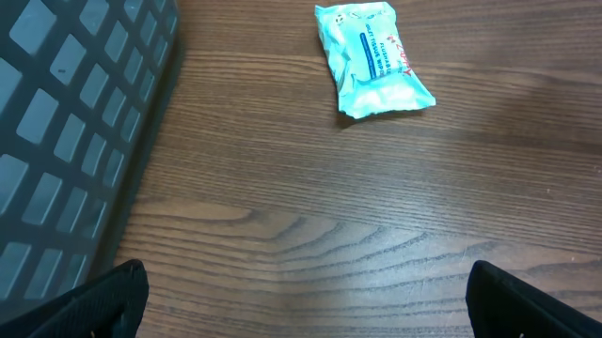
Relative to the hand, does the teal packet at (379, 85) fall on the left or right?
Right.
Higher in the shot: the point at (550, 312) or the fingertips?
The fingertips.
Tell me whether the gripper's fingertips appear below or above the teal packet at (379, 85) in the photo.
Below.
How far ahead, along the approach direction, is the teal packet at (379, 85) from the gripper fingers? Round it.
18 centimeters.
